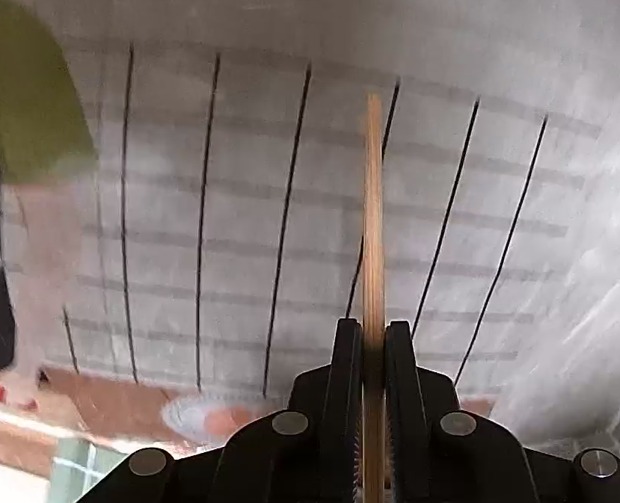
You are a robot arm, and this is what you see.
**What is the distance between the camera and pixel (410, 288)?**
Maybe 246 mm.

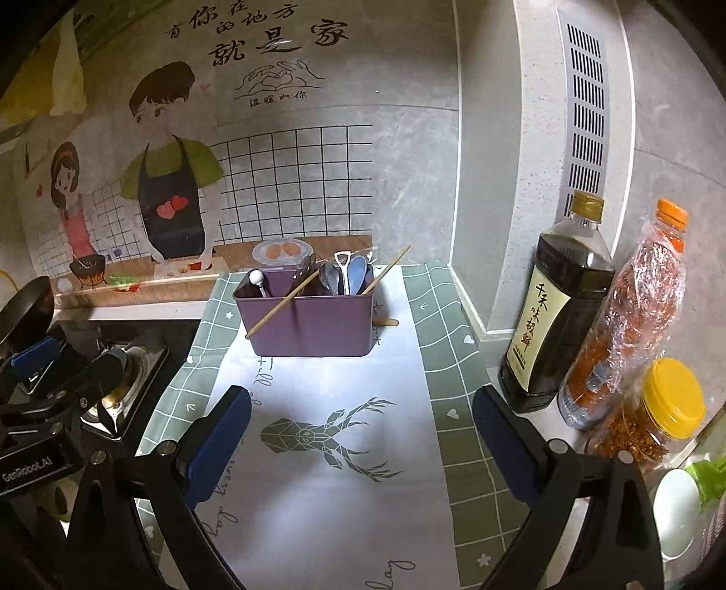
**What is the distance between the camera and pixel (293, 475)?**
Maybe 254 mm.

